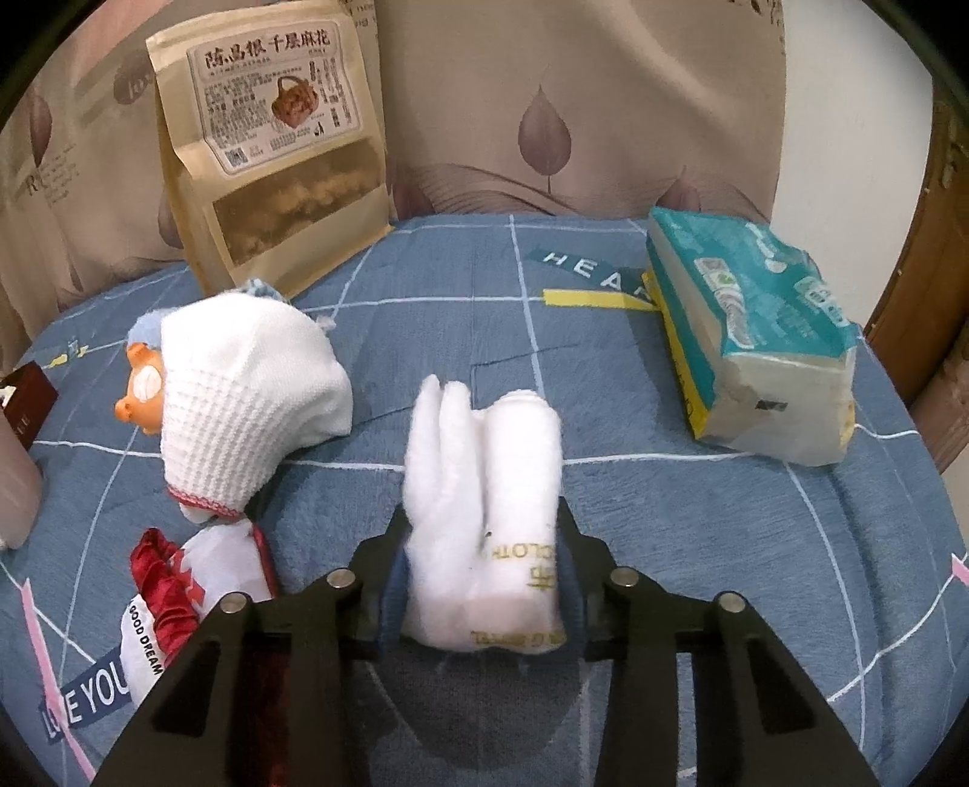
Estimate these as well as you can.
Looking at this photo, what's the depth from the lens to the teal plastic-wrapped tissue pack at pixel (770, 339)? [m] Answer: Roughly 0.115 m.
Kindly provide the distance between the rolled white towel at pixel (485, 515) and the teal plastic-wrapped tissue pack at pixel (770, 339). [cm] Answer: They're about 13.0 cm apart.
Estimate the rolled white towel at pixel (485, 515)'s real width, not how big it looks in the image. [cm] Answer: Probably around 4.3 cm.
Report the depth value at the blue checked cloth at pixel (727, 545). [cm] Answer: 11.5 cm, roughly.
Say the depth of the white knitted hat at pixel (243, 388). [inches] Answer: The white knitted hat at pixel (243, 388) sits about 4.3 in away.
